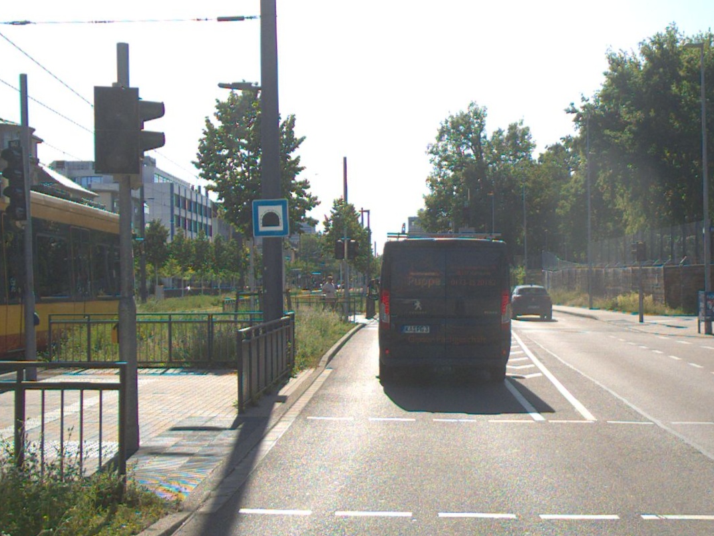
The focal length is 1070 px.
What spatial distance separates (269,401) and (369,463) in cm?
488

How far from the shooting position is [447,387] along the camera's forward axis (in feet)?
53.2

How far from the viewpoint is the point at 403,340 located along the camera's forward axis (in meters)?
15.7

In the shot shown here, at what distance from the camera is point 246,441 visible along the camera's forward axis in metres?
10.5

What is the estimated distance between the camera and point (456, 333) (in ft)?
51.8

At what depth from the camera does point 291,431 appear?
11.3m

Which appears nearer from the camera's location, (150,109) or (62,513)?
(62,513)

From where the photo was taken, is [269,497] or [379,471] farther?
[379,471]

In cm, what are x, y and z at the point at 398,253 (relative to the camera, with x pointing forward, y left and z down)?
(1583, -61, -21)

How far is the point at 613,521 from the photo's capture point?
7126 mm

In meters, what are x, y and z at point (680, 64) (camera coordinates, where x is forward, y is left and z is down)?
(68.38, -20.88, -12.56)

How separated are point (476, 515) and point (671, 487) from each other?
1.96 meters

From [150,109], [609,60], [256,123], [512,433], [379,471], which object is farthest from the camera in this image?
[609,60]

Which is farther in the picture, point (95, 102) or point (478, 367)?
point (478, 367)

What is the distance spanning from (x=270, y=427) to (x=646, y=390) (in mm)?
6482

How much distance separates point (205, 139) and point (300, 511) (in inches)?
831

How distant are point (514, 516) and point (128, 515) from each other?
2.56m

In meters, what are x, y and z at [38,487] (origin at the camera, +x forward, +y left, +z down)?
(6.72, 1.95, 1.28)

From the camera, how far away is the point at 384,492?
8.14 meters

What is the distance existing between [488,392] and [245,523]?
29.0ft

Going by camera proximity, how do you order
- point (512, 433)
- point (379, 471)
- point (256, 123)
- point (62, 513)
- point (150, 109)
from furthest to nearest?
point (256, 123)
point (512, 433)
point (150, 109)
point (379, 471)
point (62, 513)

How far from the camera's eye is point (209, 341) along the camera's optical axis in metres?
19.8

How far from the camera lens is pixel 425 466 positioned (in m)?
9.19
